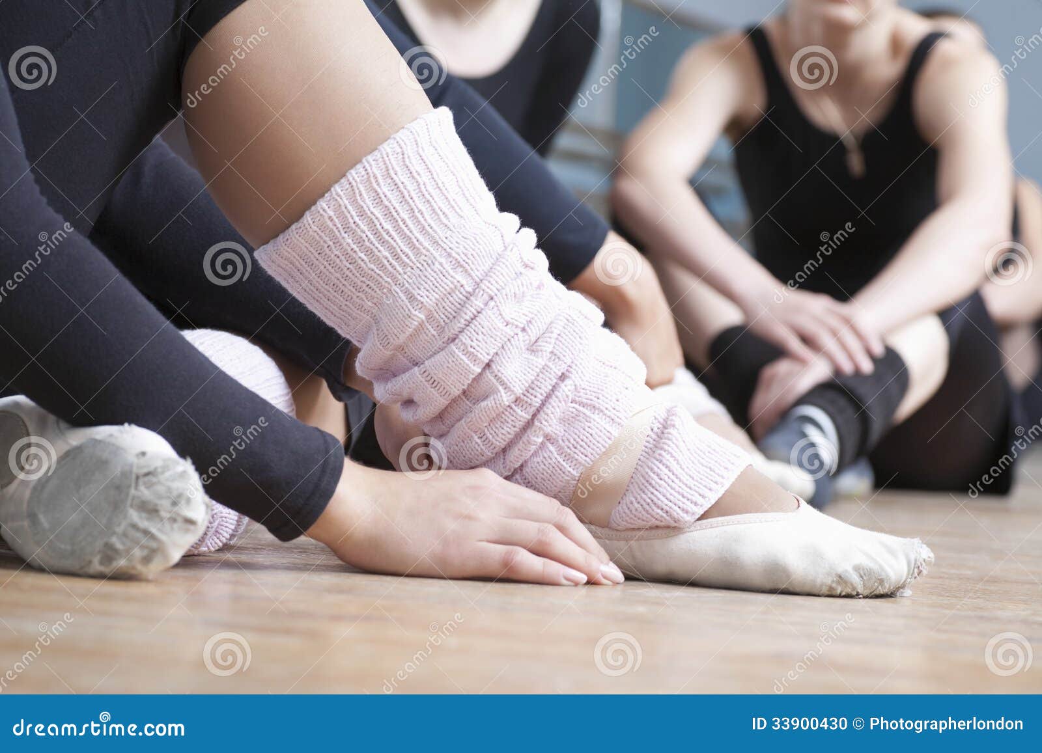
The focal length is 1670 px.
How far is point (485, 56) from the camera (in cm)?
175.4
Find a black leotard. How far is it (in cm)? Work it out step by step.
Pixel: (828, 187)
Edges: (824, 291), (927, 36)
Apparent size = sqrt((927 - 824)^2 + (291 - 36)^2) = 275 px
Physical size ≈ 35.7 cm
Depth = focal length * physical size / apparent size = 1670 * 35.7 / 275 = 216.8 cm
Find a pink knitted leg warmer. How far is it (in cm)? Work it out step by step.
Pixel: (487, 333)
Edges: (328, 192), (695, 517)
Apparent size = sqrt((695 - 328)^2 + (517 - 192)^2) = 490 px
Physical size ≈ 28.7 cm
Depth = focal length * physical size / apparent size = 1670 * 28.7 / 490 = 97.8 cm
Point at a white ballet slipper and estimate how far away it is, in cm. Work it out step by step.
Pixel: (743, 539)
Edges: (571, 502), (921, 574)
Apparent size = sqrt((921 - 571)^2 + (574 - 502)^2) = 357 px
Physical size ≈ 21.2 cm
Depth = focal length * physical size / apparent size = 1670 * 21.2 / 357 = 99.2 cm
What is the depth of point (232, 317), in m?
1.280
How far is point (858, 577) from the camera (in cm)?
97.1
